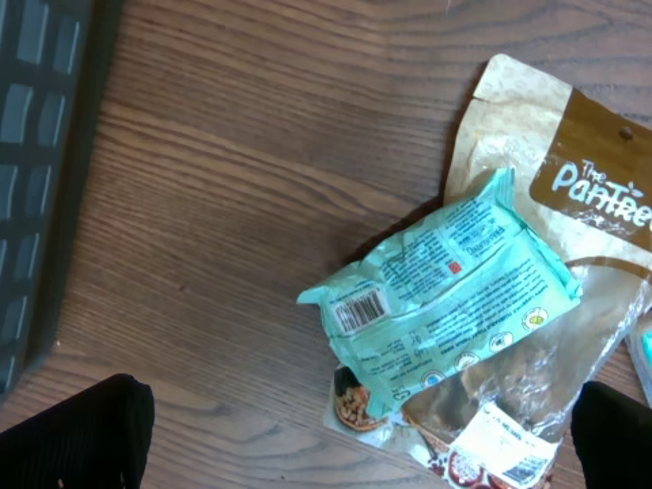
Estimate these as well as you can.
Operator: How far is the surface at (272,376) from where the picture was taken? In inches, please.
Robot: Approx. 11.2 inches
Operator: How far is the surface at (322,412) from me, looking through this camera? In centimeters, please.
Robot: Approx. 28.0 centimeters
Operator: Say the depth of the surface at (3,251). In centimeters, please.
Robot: Approx. 22.4 centimeters
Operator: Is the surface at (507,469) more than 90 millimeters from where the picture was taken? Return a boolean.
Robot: True
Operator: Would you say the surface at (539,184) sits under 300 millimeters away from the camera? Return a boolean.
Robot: True
